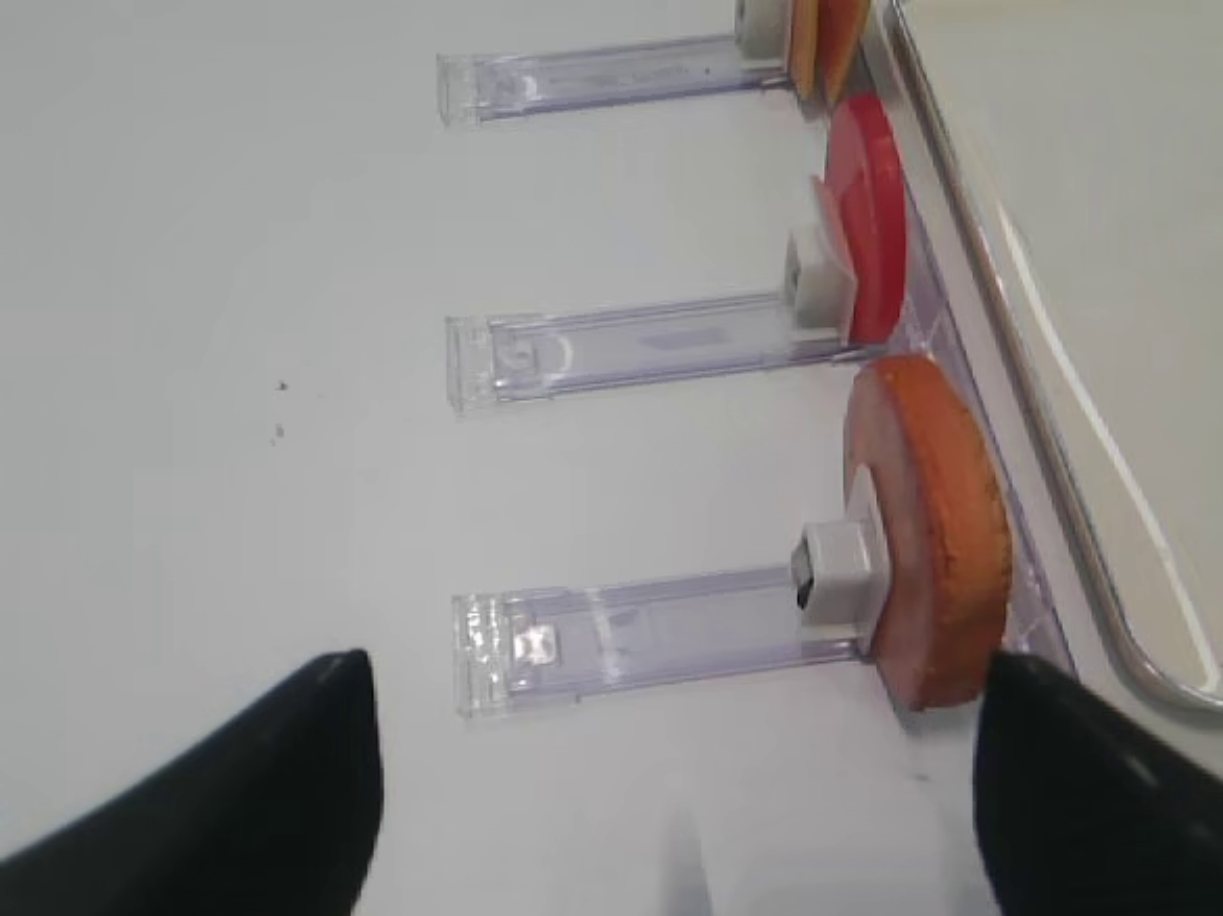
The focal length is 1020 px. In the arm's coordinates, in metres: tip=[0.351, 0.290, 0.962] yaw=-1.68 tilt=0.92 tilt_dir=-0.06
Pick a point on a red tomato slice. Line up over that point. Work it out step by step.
Red tomato slice: pixel (869, 220)
Where the gripper would land: (718, 914)
Error right in the image ≈ 0.057 m
Error up in the image ≈ 0.193 m
Image right, in the arm's axes = (cos(yaw), sin(yaw)) = (cos(-1.68), sin(-1.68)) = (-0.109, -0.994)
Image up, in the arm's axes = (-sin(yaw), cos(yaw)) = (0.994, -0.109)
Move = error right · image right + error up · image up = 0.057 · (-0.109, -0.994) + 0.193 · (0.994, -0.109) = (0.186, -0.078) m
New position = tip + move = (0.351, 0.290) + (0.186, -0.078) = (0.537, 0.212) m
Length of the move = √(0.186² + (-0.078)²) = 0.202 m
Lined up before the move (within 0.02 m)? 0.202 ≥ 0.02, so no
